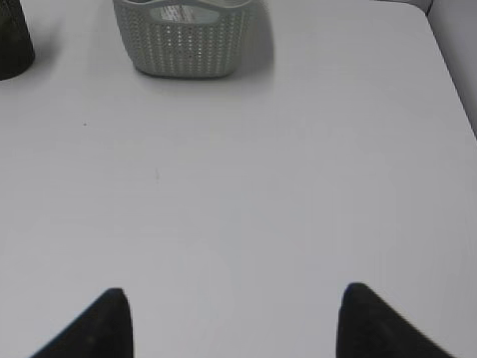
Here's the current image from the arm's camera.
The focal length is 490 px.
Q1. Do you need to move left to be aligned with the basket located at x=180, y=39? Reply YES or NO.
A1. YES.

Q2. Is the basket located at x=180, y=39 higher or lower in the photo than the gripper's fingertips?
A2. The basket located at x=180, y=39 is higher in the photo.

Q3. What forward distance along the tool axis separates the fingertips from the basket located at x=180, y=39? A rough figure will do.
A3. 17 in in the pointing direction.

